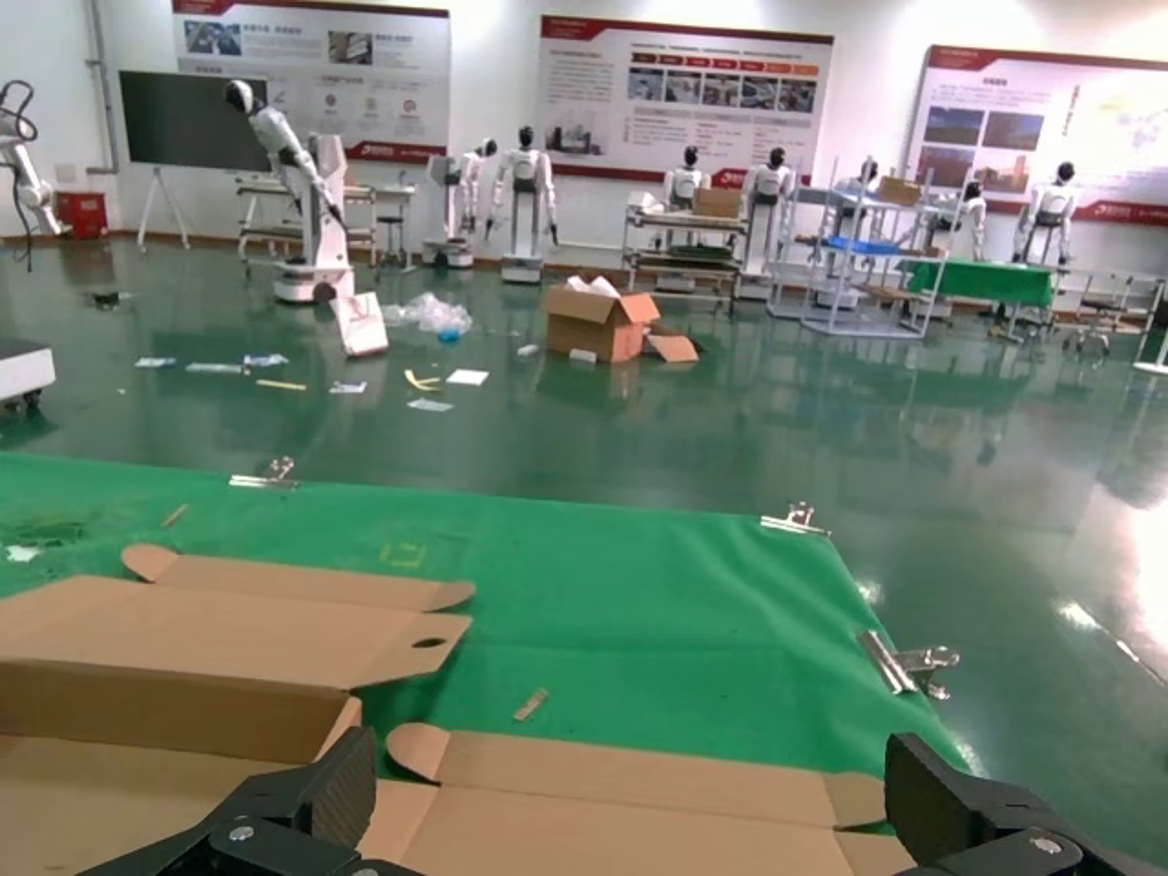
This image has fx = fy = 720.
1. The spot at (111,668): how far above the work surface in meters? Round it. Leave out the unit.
0.04
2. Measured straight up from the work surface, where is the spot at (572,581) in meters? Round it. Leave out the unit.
0.00
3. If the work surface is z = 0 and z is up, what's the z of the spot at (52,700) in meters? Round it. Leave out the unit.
0.02
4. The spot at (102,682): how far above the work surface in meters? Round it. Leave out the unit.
0.04
